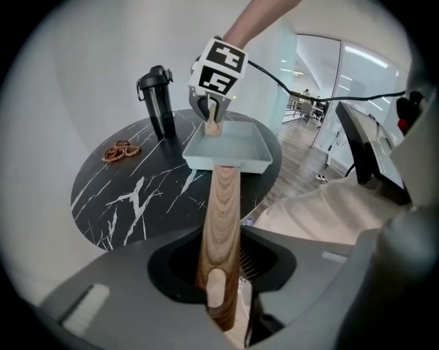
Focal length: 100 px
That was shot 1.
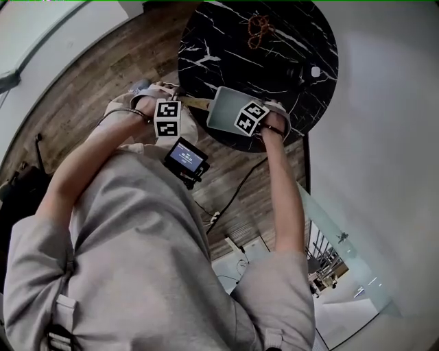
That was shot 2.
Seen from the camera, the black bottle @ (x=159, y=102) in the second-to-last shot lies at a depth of twenty-three centimetres.
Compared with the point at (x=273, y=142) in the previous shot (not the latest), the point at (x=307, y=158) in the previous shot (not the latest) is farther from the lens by one hundred fourteen centimetres.
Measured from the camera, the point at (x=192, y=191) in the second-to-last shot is seventeen centimetres away.
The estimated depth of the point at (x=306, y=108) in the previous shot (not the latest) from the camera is two hundred sixty-nine centimetres.
